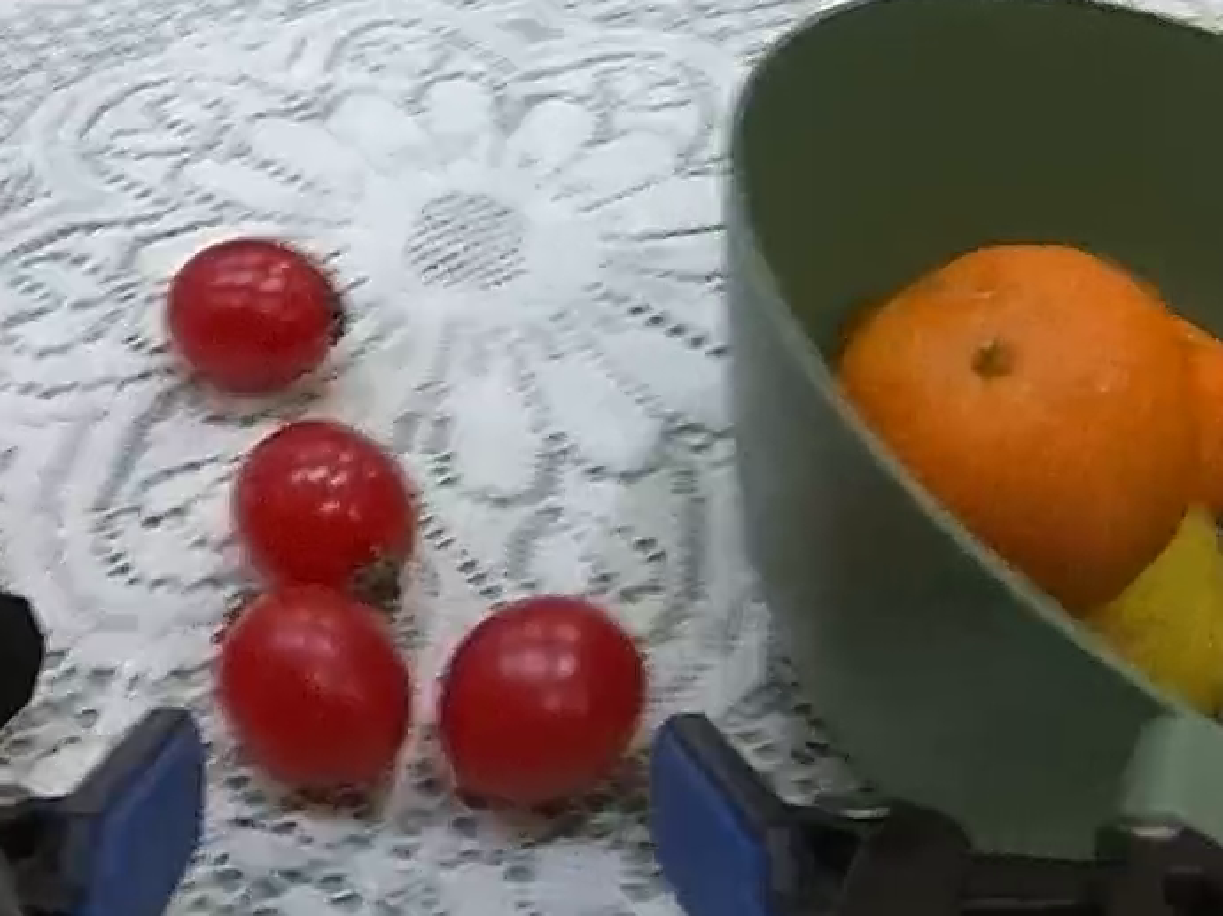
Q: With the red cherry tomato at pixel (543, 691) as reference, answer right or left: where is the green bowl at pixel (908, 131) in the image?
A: right
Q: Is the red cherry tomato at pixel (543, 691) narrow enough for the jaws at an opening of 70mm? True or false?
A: True
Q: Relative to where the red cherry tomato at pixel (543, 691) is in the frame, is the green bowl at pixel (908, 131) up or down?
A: up
